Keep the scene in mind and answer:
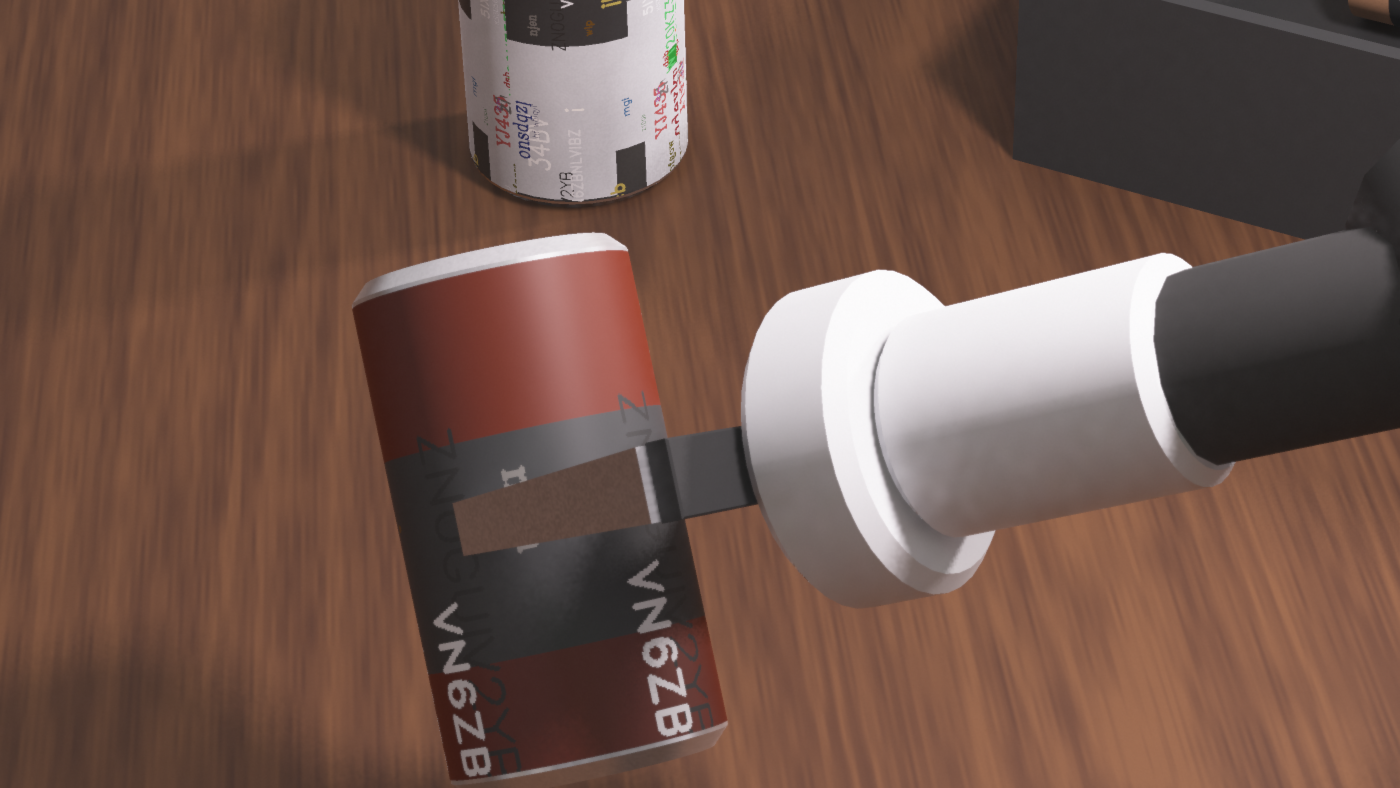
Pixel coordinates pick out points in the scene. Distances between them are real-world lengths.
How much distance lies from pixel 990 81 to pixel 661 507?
0.501m

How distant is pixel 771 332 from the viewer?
705 millimetres

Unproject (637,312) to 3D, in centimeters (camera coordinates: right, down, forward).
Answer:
(-1.5, -1.9, 76.7)

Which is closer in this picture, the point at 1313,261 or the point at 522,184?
the point at 1313,261

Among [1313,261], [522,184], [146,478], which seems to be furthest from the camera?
[522,184]

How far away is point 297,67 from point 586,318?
1.473ft

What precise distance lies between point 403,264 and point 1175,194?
10.03 inches

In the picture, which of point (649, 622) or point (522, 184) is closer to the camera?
point (649, 622)

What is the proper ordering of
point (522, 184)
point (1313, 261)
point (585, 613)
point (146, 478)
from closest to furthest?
point (1313, 261) → point (585, 613) → point (146, 478) → point (522, 184)

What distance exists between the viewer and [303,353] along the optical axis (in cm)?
103.4

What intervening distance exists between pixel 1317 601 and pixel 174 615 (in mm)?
324

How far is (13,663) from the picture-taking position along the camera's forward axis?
0.922 metres

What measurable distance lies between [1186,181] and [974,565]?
391 mm

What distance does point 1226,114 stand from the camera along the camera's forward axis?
1059mm

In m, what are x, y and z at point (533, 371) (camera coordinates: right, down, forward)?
(-0.037, -0.005, 0.741)

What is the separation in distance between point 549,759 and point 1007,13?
52.1cm

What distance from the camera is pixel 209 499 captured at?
0.978 meters

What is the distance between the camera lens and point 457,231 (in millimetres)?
1086

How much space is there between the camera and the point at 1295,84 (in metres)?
1.040

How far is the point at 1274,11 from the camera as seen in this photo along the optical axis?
46.41 inches

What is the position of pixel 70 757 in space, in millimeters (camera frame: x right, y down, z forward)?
(-170, 98, 891)

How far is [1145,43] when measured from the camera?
105.9cm

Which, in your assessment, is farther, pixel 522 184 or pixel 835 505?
pixel 522 184
